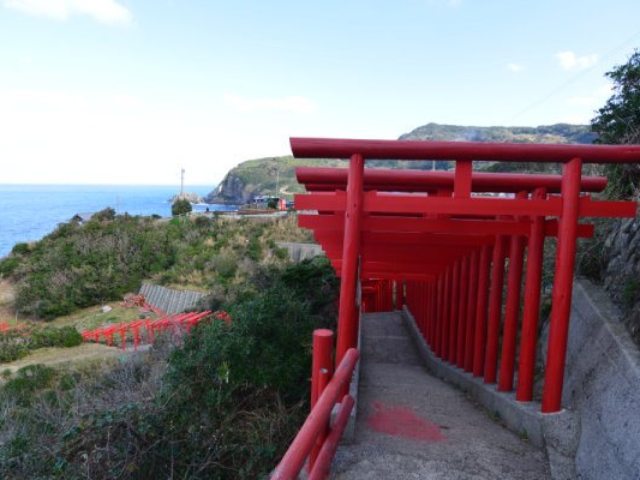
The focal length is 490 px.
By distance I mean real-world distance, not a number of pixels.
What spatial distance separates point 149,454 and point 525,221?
171 inches

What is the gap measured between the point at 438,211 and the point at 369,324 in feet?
35.7

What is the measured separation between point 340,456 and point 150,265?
22.4 m

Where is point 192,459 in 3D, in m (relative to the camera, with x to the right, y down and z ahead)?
(-1.18, 2.03, 4.54)

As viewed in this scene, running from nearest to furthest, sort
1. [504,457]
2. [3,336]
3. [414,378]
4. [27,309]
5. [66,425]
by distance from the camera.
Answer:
[504,457], [66,425], [414,378], [3,336], [27,309]

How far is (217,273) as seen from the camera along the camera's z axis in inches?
907

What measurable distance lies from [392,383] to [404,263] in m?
3.74

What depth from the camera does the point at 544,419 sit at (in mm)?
4366

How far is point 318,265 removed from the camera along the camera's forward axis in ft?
44.2

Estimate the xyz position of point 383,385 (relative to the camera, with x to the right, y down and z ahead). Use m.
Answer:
(0.84, 1.93, 6.51)

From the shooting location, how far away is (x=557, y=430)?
13.9 feet

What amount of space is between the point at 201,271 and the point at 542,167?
51.9ft

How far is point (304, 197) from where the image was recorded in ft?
14.6

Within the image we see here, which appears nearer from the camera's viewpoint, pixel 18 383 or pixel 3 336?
pixel 18 383

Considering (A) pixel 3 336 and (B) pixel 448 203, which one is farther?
(A) pixel 3 336

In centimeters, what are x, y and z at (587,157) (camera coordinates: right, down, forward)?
(232, -71, 428)

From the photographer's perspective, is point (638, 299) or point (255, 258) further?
point (255, 258)

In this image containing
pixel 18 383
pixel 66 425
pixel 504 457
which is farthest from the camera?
pixel 18 383

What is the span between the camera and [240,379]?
17.2 feet

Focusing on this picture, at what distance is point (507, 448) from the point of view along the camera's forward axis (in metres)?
4.27

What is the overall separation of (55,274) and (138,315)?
5.80 meters

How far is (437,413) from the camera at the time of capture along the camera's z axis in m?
5.26

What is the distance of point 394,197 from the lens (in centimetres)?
436
